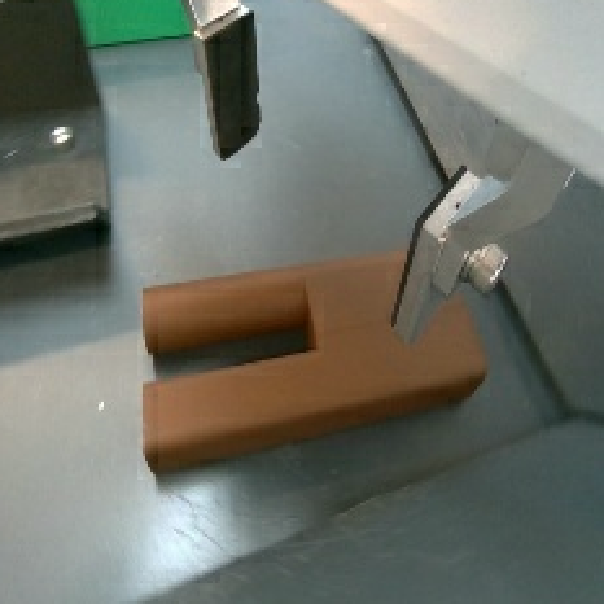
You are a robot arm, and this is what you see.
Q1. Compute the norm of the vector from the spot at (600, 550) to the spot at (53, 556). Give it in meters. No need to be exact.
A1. 0.20 meters

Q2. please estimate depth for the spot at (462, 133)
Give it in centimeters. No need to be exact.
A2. 26 centimeters

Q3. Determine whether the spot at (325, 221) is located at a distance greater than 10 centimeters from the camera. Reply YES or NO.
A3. YES

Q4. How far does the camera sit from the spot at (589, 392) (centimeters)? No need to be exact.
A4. 19 centimeters

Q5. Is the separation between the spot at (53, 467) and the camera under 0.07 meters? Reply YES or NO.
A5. NO

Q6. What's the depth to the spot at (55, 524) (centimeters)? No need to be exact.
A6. 16 centimeters

